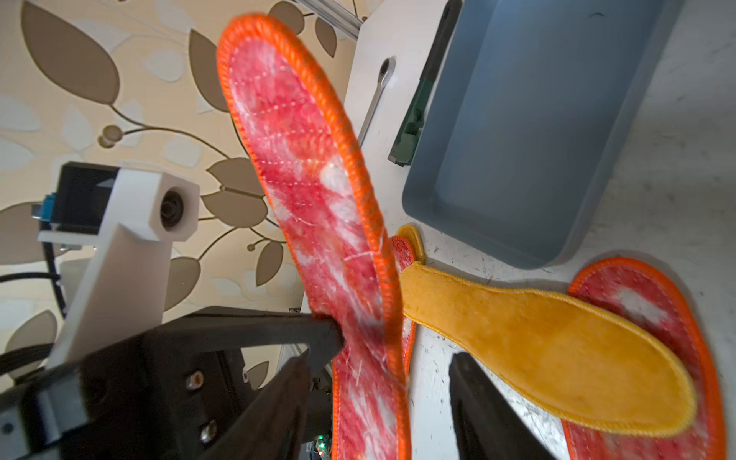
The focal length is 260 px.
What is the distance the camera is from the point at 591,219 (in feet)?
0.617

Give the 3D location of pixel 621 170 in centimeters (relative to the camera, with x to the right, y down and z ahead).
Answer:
(17.3, -3.6, 18.0)

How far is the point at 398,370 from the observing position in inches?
3.87

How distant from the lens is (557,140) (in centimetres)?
21.5

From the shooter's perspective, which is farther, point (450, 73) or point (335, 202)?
point (450, 73)

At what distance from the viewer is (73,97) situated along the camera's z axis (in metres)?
0.447

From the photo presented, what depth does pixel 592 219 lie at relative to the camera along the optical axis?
188 millimetres

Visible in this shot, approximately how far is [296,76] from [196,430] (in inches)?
5.56

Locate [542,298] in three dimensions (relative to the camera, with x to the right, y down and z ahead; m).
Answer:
(0.129, 0.053, 0.198)

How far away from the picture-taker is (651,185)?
16.7 cm

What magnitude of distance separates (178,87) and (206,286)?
398 mm

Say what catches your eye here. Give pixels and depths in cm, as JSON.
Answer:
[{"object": "yellow-side-up insole", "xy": [536, 350], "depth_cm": 19.2}]

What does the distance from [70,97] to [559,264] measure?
750 millimetres

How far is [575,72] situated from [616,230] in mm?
126

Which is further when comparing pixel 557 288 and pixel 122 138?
pixel 122 138

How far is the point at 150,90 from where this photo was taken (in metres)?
0.498

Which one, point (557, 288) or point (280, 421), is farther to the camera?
point (557, 288)

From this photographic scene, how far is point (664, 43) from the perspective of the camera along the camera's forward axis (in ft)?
0.562
